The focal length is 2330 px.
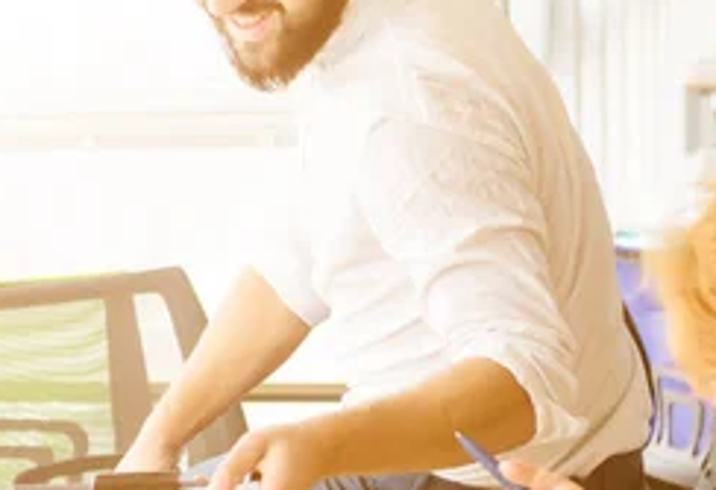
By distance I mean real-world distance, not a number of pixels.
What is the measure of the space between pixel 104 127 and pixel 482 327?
440 centimetres

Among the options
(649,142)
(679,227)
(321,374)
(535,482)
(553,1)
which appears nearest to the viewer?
(679,227)

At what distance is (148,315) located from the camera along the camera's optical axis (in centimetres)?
535

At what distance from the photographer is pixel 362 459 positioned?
2.53 m

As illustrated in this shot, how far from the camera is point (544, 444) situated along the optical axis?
9.18 ft

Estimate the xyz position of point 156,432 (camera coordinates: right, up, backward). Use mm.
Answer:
(-266, -249, -3081)

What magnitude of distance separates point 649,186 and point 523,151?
8.05 meters

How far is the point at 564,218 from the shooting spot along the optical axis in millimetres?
2873

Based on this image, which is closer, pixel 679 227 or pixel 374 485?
pixel 679 227

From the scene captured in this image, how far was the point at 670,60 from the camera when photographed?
12881 mm

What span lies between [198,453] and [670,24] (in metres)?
8.93

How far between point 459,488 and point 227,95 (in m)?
4.35

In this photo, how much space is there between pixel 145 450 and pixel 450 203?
57cm

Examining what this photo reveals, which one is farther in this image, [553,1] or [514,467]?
[553,1]

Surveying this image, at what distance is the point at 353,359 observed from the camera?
2942mm

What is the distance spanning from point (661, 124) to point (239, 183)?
5294 millimetres

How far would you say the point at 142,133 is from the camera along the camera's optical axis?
22.8 feet

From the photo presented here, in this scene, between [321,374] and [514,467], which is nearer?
[514,467]

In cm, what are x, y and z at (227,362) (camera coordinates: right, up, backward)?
(-18, -16, -321)

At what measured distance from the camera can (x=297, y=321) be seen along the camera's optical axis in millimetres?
3214

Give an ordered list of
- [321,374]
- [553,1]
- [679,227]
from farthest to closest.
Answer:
1. [553,1]
2. [321,374]
3. [679,227]

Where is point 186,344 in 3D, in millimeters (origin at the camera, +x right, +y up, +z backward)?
(-314, -182, -4254)

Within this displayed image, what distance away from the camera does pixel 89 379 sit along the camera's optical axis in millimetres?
4365
